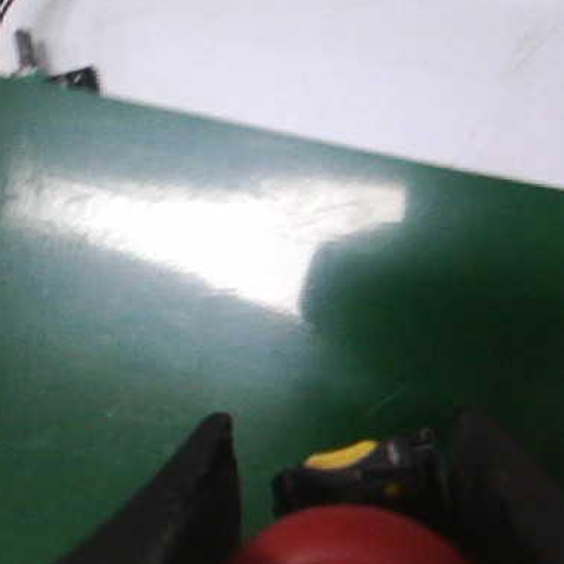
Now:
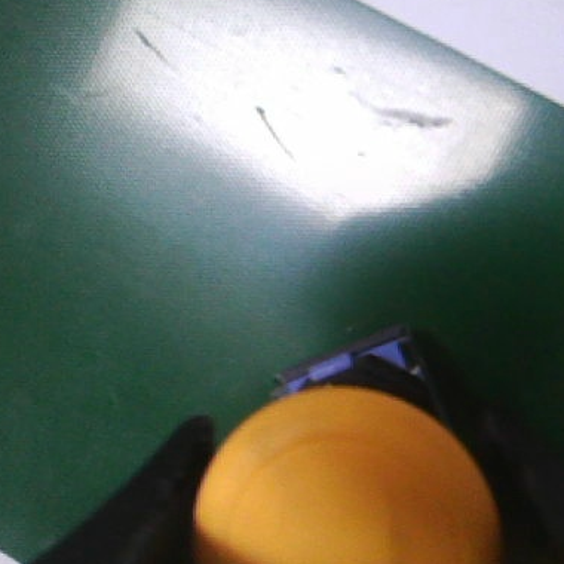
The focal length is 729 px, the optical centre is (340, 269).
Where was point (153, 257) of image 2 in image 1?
out of view
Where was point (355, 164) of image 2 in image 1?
[87, 218]
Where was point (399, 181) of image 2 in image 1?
[127, 221]
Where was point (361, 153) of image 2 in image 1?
[90, 208]
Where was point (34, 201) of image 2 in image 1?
out of view
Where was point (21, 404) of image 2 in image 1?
out of view
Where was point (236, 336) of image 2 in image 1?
[29, 388]
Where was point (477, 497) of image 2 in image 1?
on the gripper
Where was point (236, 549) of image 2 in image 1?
moved
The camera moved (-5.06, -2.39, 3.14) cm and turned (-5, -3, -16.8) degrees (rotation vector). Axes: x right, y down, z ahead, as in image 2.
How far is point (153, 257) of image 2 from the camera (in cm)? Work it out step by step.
In image 1: out of view, so can't triangulate
Depth ≈ 16.6 cm
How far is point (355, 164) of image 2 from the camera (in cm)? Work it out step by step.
In image 1: (87, 218)
Lens distortion: small
With the camera's turn undone = (87, 218) rotated by (5, 3, 16.8) degrees = (160, 90)
Parallax in x = 160 - 355 = -195 px
Pixels from centre = 160 - 340 = -180 px
Depth = (focal length × move right - pixels from centre × move ahead) / parallax = (729 × (-5.06) - (-180) × 3.14) / (-195) = (-3688.74 - (-565.2)) / (-195) = -3123.54 / (-195) = 16.0 cm
